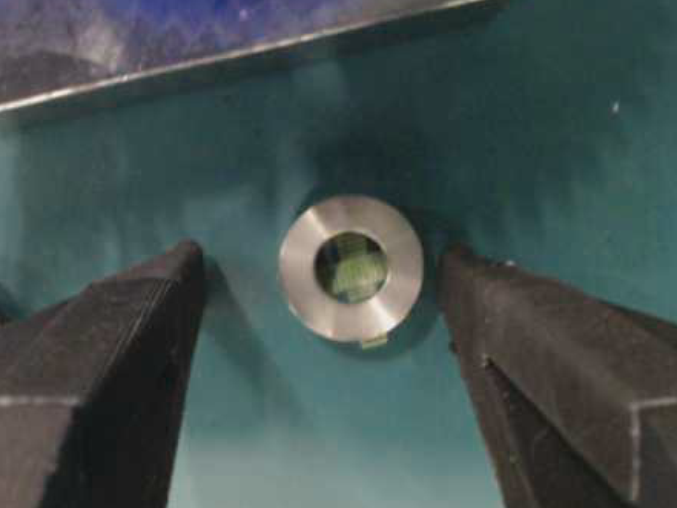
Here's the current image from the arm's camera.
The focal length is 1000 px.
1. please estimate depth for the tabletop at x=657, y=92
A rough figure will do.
17cm
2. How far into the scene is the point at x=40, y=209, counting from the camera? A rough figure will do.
17cm
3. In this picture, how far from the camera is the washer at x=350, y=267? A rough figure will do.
17cm
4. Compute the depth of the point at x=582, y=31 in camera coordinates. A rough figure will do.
17cm
